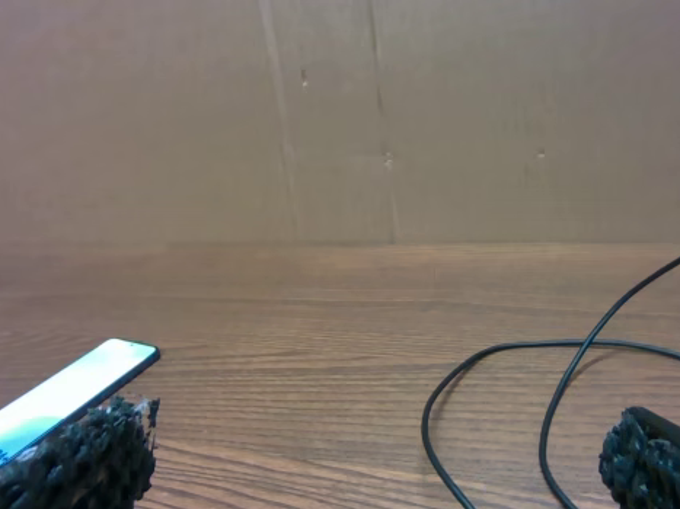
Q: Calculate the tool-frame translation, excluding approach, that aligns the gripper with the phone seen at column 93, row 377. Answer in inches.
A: left: 10.8, down: 8.1
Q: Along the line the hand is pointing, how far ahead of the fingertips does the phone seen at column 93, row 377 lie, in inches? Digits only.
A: 10.8
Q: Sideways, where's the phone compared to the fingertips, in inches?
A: left: 10.8
